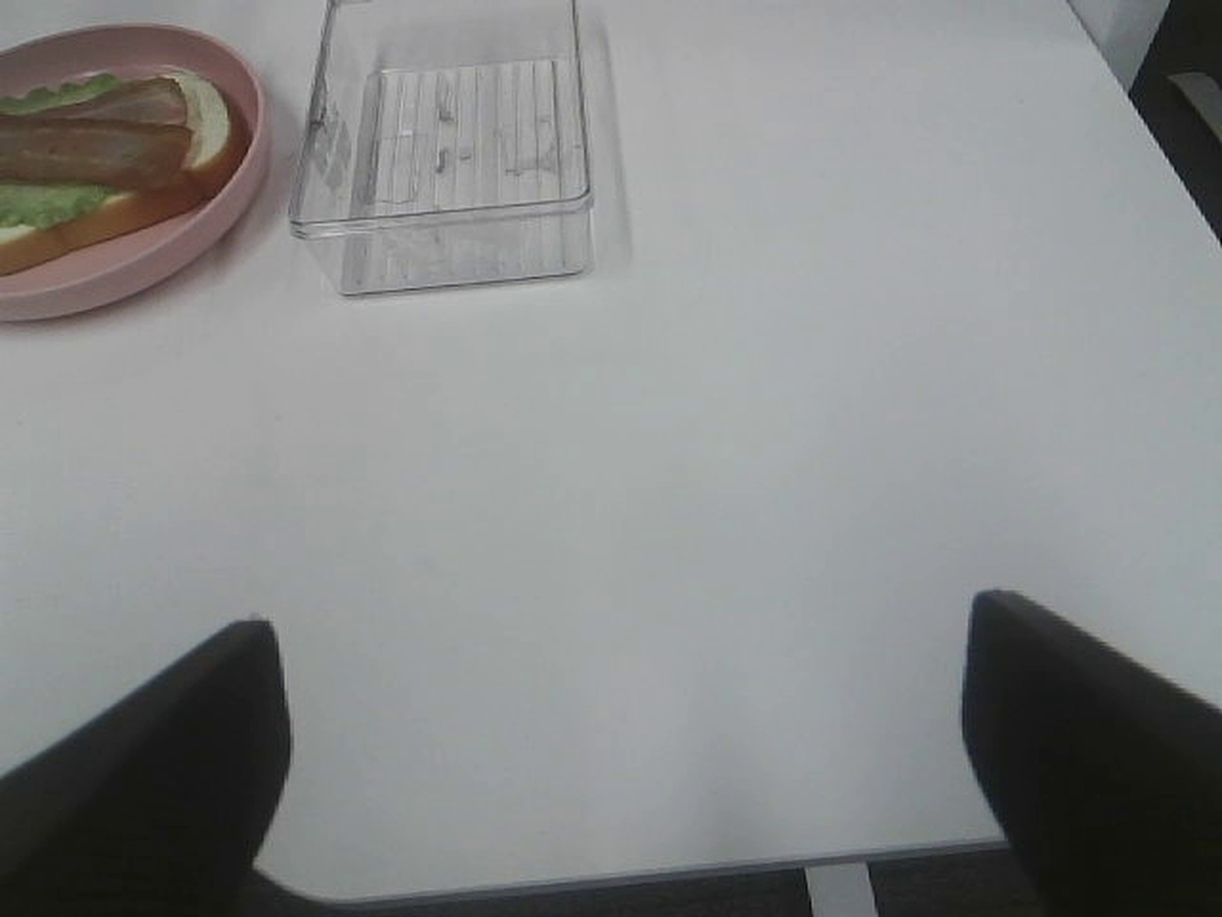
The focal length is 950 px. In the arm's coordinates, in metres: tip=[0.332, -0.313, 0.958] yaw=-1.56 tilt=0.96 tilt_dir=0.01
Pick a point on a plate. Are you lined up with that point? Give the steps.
Plate: pixel (117, 268)
Going straight down, the gripper lands: below the picture
Error right in the picture ~ -0.214 m
Error up in the picture ~ 0.262 m
Picture right, in the arm's axes = (cos(yaw), sin(yaw)) = (cos(-1.56), sin(-1.56)) = (0.011, -1.000)
Picture up, in the arm's axes = (-sin(yaw), cos(yaw)) = (1.000, 0.011)
Move = error right * picture right + error up * picture up = -0.214 * (0.011, -1.000) + 0.262 * (1.000, 0.011) = (0.260, 0.217) m
New position = tip + move = (0.332, -0.313) + (0.260, 0.217) = (0.592, -0.096) m
Distance to move = sqrt(0.260**2 + 0.217**2) = 0.339 m
Lined up (within 0.02 m)? 0.339 >= 0.02, so no
